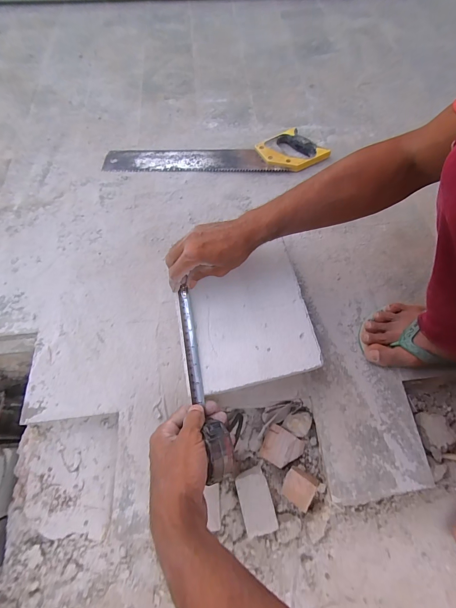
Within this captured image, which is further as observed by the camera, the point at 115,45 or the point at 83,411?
the point at 115,45

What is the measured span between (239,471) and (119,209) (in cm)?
54.7

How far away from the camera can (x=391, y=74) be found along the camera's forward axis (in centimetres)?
74.9

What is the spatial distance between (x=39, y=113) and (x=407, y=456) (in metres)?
1.080

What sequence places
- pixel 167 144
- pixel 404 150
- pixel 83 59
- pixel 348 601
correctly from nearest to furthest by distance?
pixel 404 150 < pixel 348 601 < pixel 167 144 < pixel 83 59

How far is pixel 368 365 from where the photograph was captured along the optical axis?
1.621 ft

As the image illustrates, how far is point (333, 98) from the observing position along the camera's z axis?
2.360 feet

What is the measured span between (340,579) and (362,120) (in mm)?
913

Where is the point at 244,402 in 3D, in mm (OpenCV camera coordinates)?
(30, 154, 501)

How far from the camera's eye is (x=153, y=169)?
65.9 cm

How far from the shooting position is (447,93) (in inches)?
28.08

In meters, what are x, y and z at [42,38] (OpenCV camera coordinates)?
(-0.572, -0.825, 0.829)

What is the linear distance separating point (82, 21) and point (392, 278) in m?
1.211

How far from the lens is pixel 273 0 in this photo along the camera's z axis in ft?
3.014

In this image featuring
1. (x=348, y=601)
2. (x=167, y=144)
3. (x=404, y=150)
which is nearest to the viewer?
(x=404, y=150)

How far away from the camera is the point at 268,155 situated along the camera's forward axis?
0.637 meters

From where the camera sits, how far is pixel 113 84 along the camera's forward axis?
759mm

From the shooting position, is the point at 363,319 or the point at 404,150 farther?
the point at 363,319

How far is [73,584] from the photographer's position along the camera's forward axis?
0.479 meters

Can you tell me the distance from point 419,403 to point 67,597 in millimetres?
595

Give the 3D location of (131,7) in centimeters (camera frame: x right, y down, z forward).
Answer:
(-33.4, -103.5, 90.6)

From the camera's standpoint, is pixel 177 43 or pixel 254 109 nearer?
pixel 254 109

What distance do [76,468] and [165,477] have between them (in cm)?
26.0
